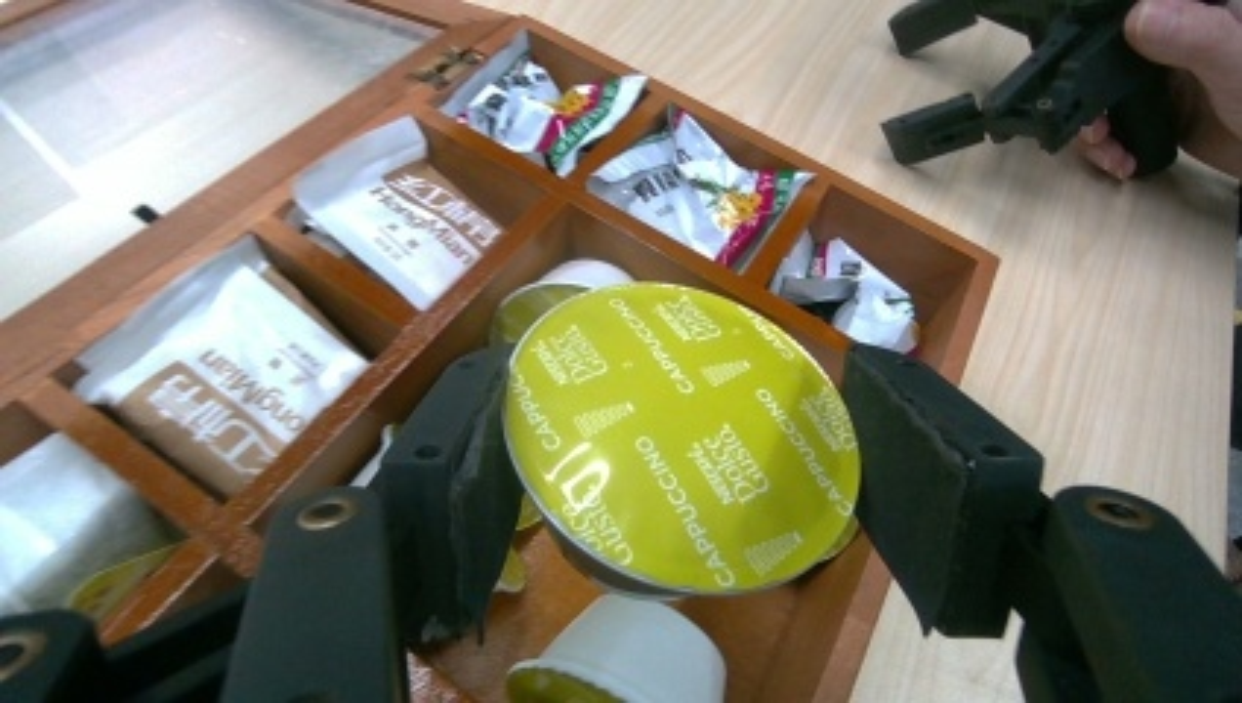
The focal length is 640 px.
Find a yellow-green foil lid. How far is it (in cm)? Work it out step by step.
Location: (678, 432)
Opposite edges: (508, 439), (853, 439)
Apparent size = 853 - 508 = 345 px
Real size ≈ 5.0 cm
Depth = focal length * real size / apparent size = 640 * 5.0 / 345 = 9.3 cm
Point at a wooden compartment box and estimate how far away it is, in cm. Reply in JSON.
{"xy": [792, 631], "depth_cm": 17.3}
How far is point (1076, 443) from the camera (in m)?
0.233
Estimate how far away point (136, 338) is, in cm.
15.7
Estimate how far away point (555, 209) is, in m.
0.192
